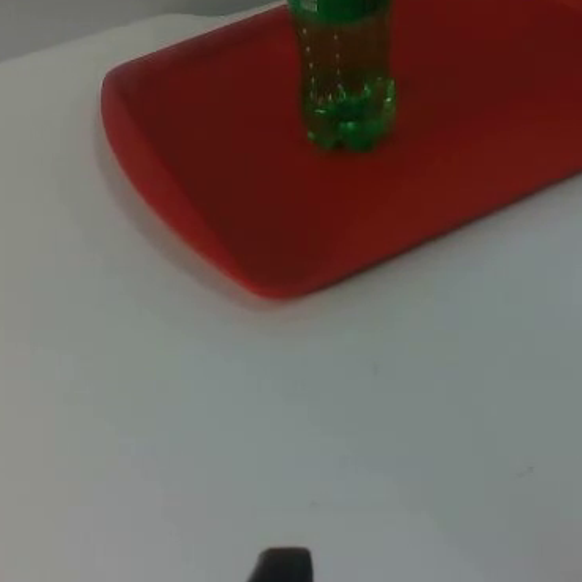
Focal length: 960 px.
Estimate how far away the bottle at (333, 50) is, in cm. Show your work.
Actual size ≈ 5.2 cm
Endpoints: (300, 52), (388, 48)
Size in pixels = √((388 − 300)² + (52 − 48)²) = 88 px
Depth = focal length × actual size ÷ size in pixels = 960 × 5.2 ÷ 88 = 56.7 cm
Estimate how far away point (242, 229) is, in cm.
57.1
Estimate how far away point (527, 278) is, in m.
0.544
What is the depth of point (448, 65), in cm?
67.1
